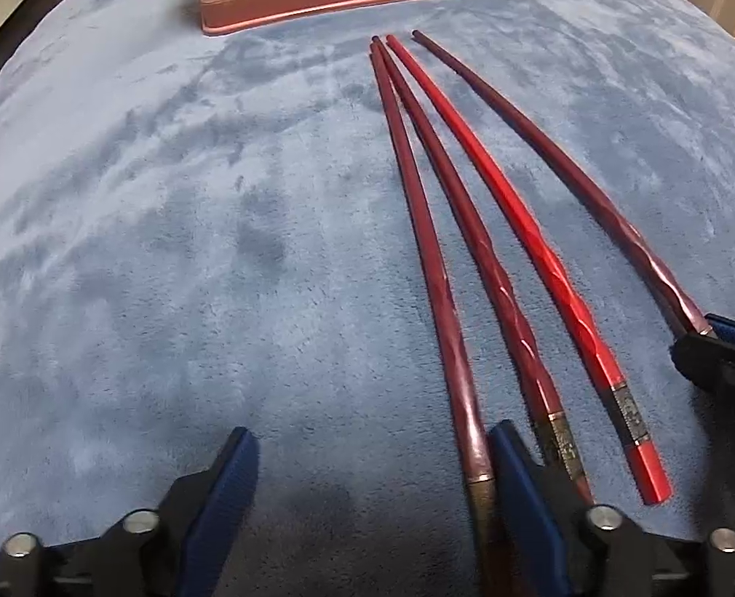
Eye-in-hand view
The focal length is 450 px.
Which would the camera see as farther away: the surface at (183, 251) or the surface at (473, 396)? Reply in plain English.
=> The surface at (183, 251) lies farther out.
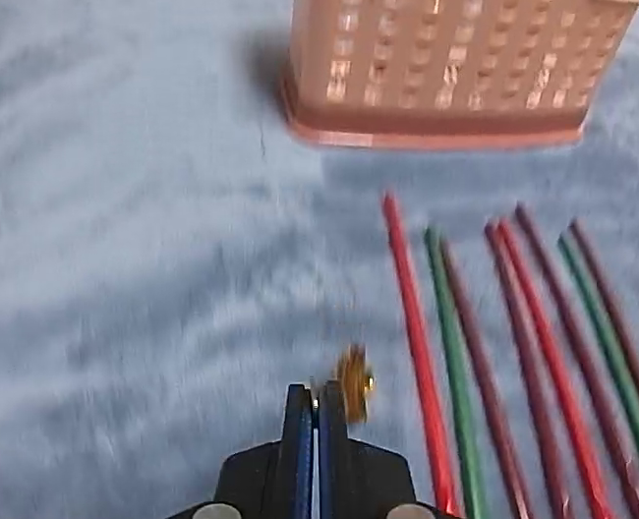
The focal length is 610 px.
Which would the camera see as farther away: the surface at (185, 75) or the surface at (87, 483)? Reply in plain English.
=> The surface at (185, 75) lies farther out.
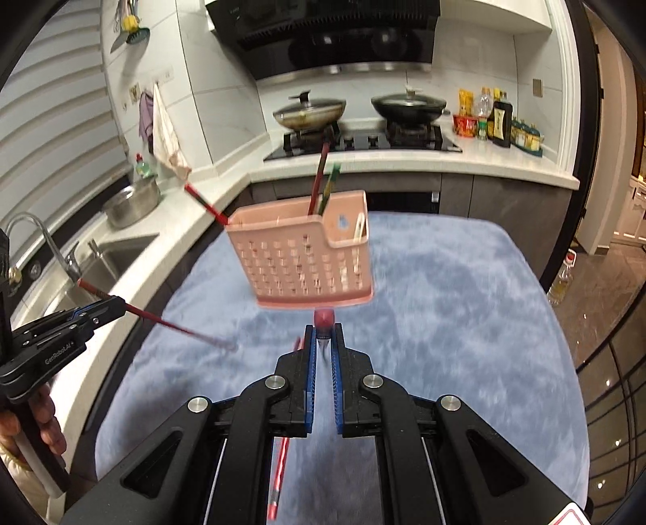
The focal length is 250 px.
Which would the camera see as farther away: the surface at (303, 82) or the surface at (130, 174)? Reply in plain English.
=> The surface at (303, 82) lies farther out.
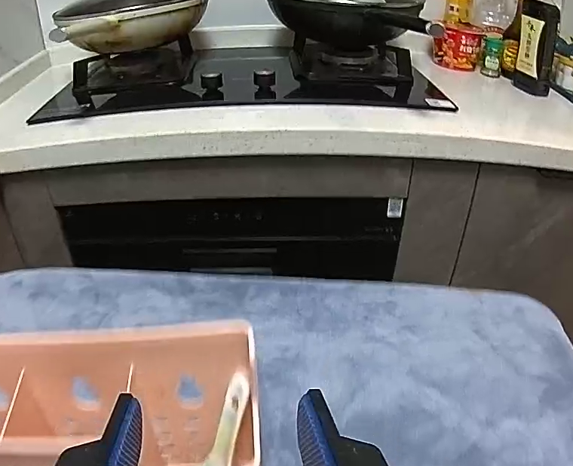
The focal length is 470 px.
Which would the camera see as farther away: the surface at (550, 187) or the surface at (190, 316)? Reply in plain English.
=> The surface at (550, 187) lies farther out.
